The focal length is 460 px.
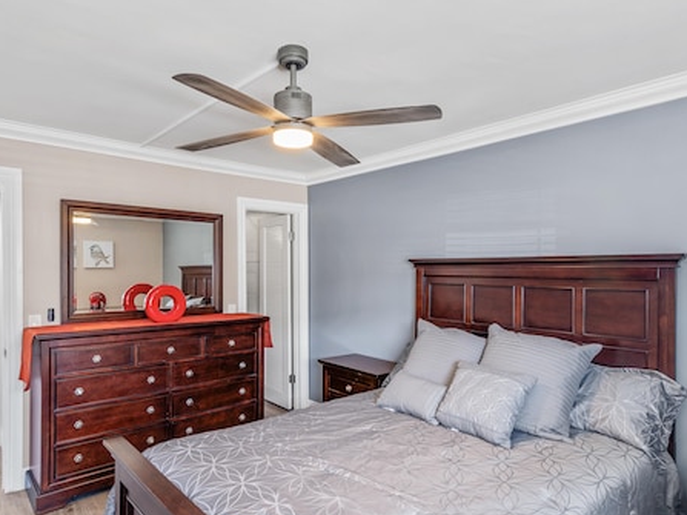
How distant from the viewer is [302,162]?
4.18 m

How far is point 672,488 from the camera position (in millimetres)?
2145

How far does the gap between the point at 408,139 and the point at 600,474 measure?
8.10ft

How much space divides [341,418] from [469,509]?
104 cm

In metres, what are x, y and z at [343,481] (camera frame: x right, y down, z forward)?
(0.00, 0.87, 1.74)

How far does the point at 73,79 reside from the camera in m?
2.39

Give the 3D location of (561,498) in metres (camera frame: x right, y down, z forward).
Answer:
(0.79, 0.88, 1.66)

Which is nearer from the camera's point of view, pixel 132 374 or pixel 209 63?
pixel 209 63

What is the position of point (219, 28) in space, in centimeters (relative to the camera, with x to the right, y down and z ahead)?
(-51, -94, 189)

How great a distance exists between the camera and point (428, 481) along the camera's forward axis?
1.75m

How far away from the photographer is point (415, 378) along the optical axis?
8.81ft

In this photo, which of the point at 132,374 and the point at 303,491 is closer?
the point at 303,491

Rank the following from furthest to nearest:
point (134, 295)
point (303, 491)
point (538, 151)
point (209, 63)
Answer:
1. point (134, 295)
2. point (538, 151)
3. point (209, 63)
4. point (303, 491)

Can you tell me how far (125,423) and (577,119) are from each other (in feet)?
11.5

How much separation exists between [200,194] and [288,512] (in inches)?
122

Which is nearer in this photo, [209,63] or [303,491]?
[303,491]

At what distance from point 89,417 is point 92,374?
0.91 ft

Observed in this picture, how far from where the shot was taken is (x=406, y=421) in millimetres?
2446

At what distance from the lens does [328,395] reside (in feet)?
12.8

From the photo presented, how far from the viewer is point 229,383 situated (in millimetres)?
3561

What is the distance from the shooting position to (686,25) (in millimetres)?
1910

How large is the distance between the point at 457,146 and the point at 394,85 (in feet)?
3.65

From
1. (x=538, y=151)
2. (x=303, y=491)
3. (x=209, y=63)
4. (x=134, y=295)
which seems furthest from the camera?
(x=134, y=295)
